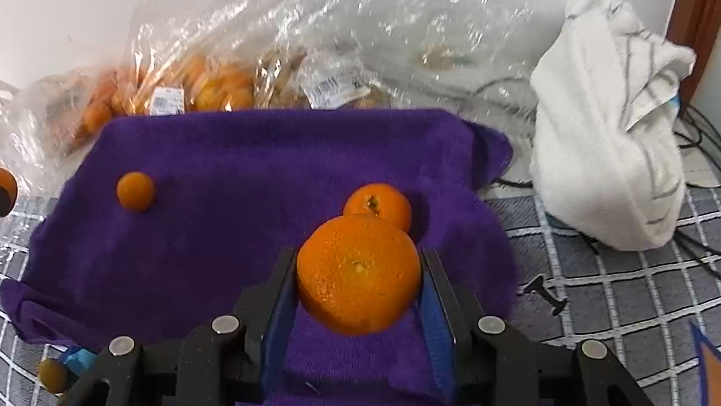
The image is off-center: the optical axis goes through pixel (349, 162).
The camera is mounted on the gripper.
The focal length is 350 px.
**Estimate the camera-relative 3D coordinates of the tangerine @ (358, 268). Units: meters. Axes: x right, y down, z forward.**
(0.000, 0.029, 0.100)

